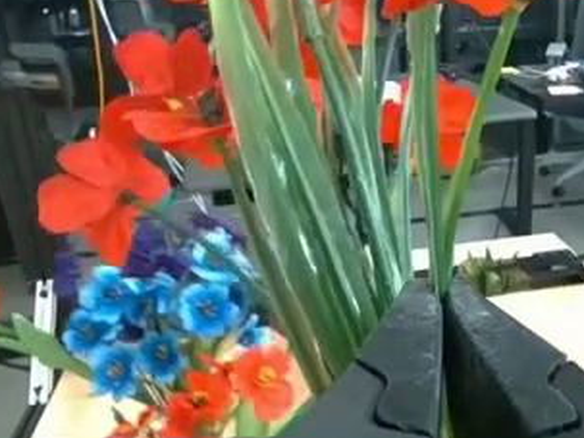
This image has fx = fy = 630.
What distance is the spot at 571,137 from the camera at? about 3716 millimeters
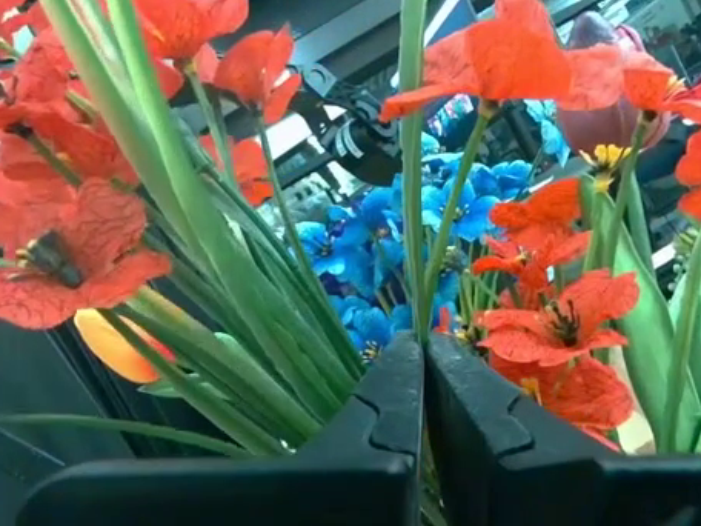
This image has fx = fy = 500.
What distance is the spot at 105,383 from the camera at? about 2413 millimeters
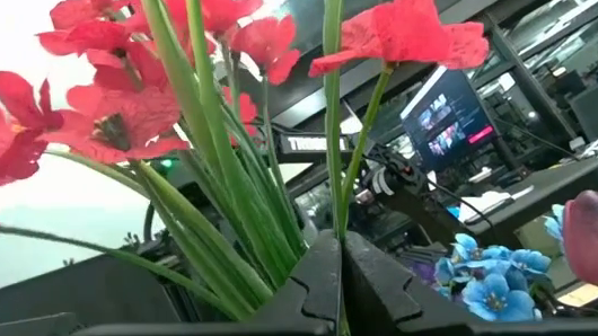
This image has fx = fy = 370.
What distance is the spot at 44,208 from the camera at? about 2661 millimeters
